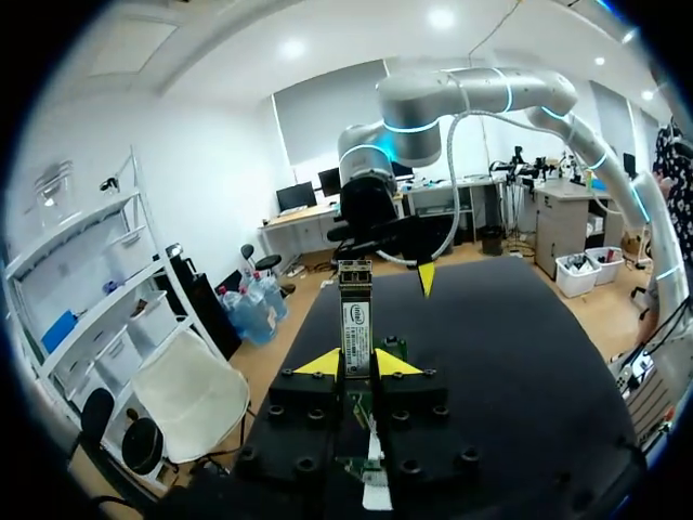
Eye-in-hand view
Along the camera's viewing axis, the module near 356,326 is 106 millimeters out.
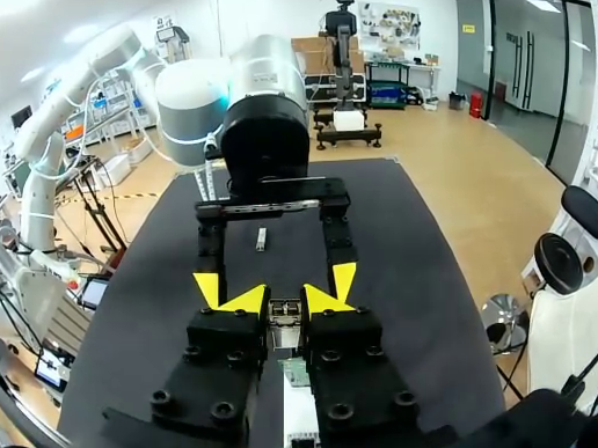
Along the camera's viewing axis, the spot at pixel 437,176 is 1850 millimeters out.
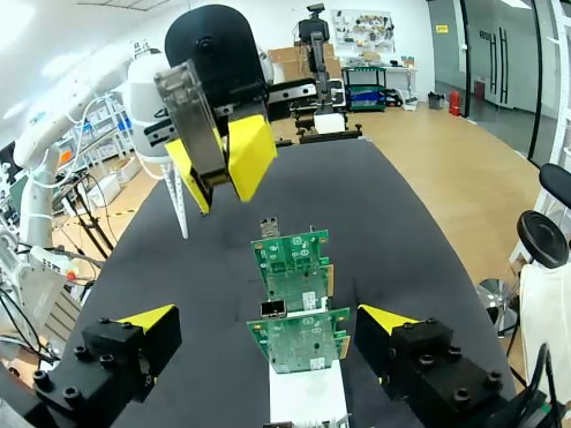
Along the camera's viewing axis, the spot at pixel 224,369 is 240 millimeters out.
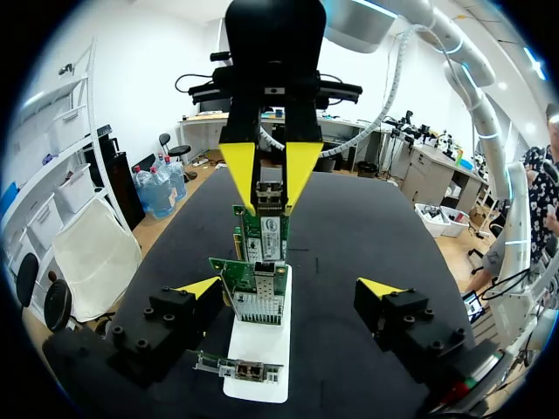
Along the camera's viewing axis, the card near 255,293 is 163 millimeters out.
